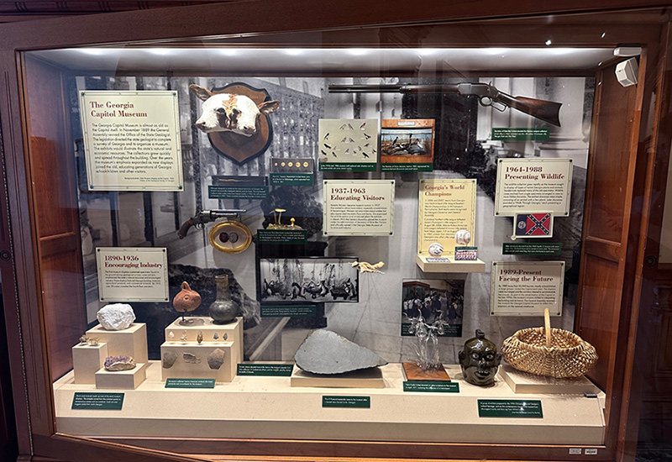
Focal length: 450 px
The white pedestal block @ (545, 383) — depth in feet?
6.9
Now find how far the informational placard @ (132, 140) is from the woven basket with handle @ (548, 351). (Unit: feet)
6.9
From the camera, how far is the informational placard @ (132, 140) in feet?
6.6
What distance separates the lever-action rifle @ (467, 90) from the camera in feet?
6.7
In this picture, how far from the camera is the woven basket with handle in feet?
6.8
how far away is the beige display platform @ (314, 420) from the camera in this shot
(Unit: feet)
6.7
Given 10 feet, is the black and white photograph @ (308, 280) nearer the camera than that?
Yes.
What is the distance between the camera and the point at (480, 183) in feet?
7.1
